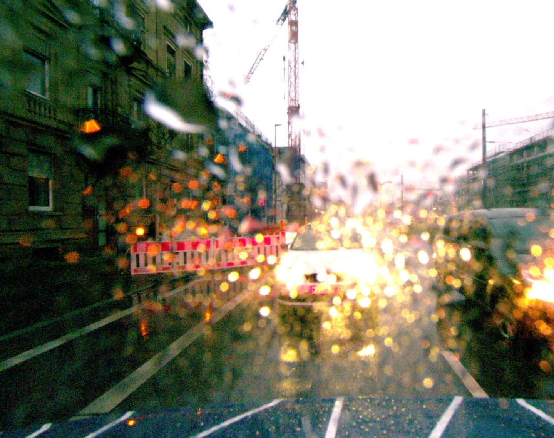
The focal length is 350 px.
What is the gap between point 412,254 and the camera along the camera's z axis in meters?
14.4

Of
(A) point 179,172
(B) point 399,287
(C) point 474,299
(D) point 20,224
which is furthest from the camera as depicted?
(A) point 179,172

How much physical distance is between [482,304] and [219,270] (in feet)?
26.2

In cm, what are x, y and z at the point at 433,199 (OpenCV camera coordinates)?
(1892, -234, 3907)

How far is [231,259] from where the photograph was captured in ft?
36.3

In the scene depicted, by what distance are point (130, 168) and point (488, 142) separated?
23.7m

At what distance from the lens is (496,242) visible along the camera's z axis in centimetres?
615

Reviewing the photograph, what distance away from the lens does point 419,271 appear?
390 inches

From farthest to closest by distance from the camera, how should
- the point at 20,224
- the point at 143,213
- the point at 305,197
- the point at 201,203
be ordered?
the point at 305,197 → the point at 201,203 → the point at 143,213 → the point at 20,224

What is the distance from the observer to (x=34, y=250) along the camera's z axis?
40.1 ft

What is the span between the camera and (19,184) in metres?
11.7

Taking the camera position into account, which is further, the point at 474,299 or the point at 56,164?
the point at 56,164

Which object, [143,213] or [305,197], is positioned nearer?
[143,213]

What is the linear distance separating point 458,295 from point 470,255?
1.03 metres

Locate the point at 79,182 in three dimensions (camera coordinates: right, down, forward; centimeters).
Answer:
(-670, -130, 1396)

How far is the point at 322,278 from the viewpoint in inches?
215

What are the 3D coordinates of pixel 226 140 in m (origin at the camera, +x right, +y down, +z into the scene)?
(-3.01, -5.30, 24.84)

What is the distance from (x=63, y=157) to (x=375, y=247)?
11.8 m

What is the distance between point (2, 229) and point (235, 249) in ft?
20.3

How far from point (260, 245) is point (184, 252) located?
87.8 inches

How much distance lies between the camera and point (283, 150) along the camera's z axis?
63.7 metres

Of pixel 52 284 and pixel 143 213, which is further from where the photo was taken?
pixel 143 213

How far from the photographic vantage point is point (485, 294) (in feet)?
13.9
